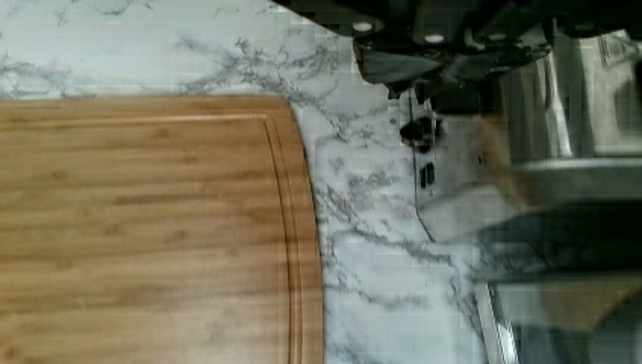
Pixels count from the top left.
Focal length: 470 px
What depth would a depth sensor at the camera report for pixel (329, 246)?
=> Approximately 38.3 cm
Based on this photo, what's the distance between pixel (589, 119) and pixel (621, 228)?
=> Approximately 23.2 cm
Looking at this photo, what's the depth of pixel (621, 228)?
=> Approximately 41.0 cm
